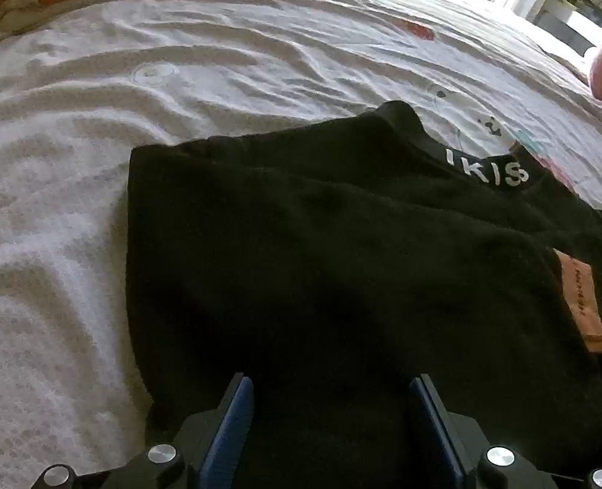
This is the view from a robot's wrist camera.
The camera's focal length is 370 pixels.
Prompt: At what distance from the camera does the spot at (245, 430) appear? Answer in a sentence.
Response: Looking through the camera, the spot at (245, 430) is about 10 centimetres away.

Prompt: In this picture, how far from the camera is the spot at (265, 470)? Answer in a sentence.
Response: The range from the camera to the spot at (265, 470) is 9 centimetres.

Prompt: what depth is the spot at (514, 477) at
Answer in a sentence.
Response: Measured from the camera, the spot at (514, 477) is 6 centimetres away.

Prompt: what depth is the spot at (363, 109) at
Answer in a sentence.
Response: The spot at (363, 109) appears at a camera distance of 25 centimetres.

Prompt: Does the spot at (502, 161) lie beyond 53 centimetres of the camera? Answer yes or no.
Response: no

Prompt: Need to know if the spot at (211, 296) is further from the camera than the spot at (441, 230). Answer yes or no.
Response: no

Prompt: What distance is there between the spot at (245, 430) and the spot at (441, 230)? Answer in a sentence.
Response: The distance from the spot at (245, 430) to the spot at (441, 230) is 13 centimetres.

